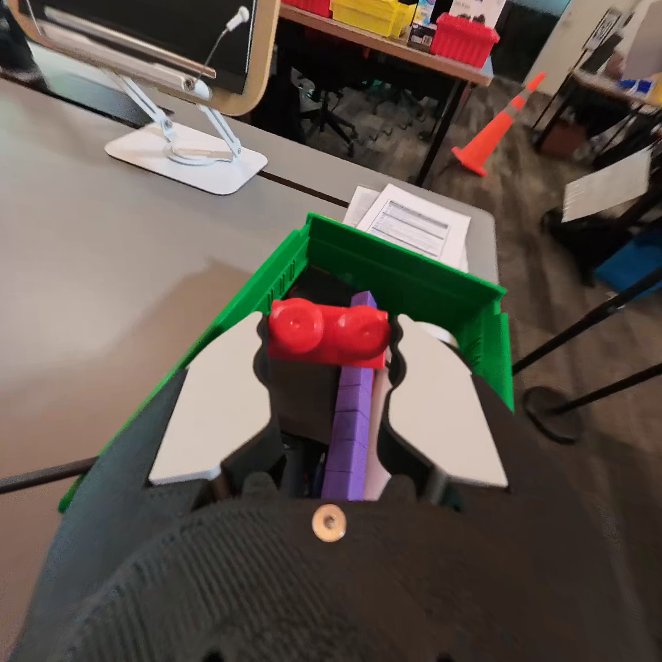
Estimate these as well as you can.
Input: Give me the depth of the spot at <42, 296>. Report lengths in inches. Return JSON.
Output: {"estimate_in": 11.3}
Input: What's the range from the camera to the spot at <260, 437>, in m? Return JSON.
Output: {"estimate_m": 0.070}
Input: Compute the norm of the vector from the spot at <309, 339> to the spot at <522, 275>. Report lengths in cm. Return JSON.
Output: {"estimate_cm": 203.8}
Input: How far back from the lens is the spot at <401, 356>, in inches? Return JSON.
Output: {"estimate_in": 3.9}
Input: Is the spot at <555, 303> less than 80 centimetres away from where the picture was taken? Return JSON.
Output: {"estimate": false}
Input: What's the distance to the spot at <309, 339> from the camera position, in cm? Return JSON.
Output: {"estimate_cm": 13.2}
